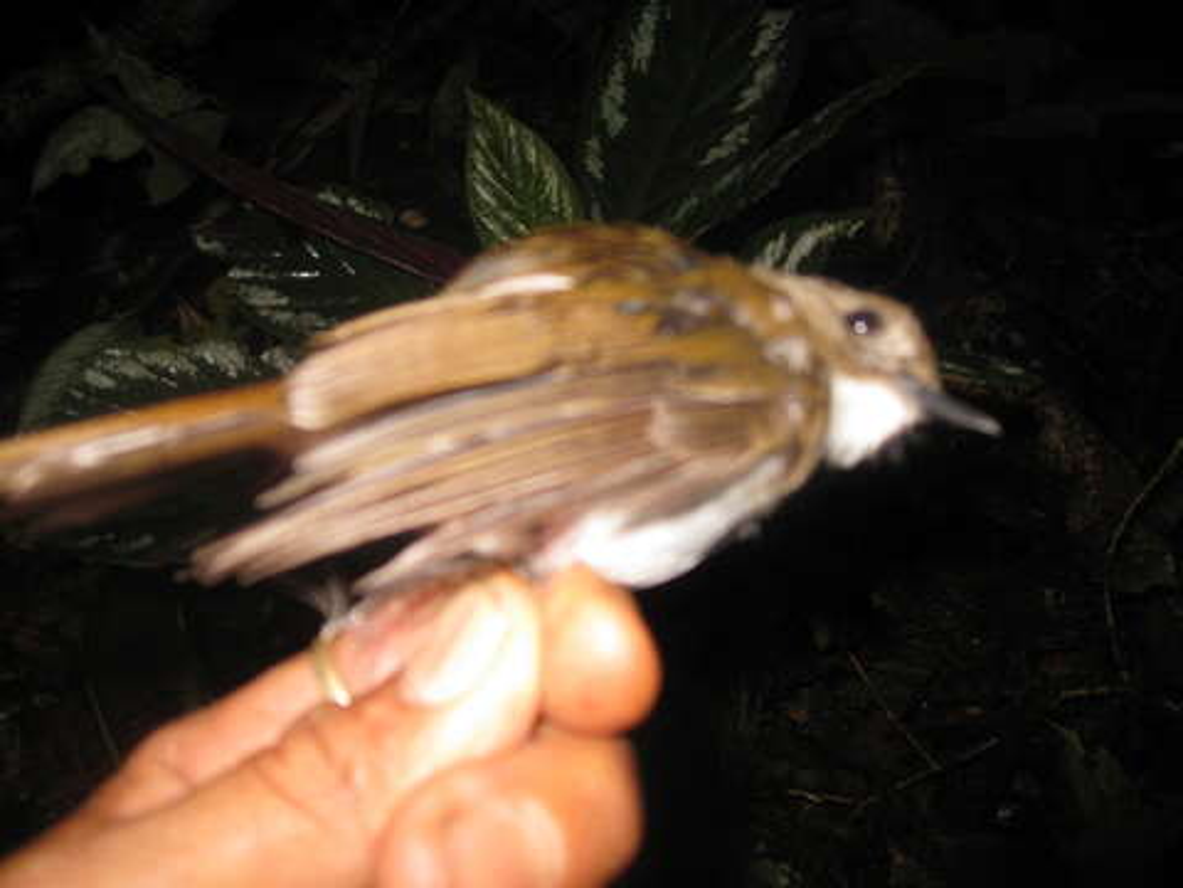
which farther the twig at (890,714) vs the green leaf at (134,373):
The twig.
the twig at (890,714) width:
0.2 cm.
Euclidean the twig at (890,714)–the green leaf at (134,373):
23.6 cm.
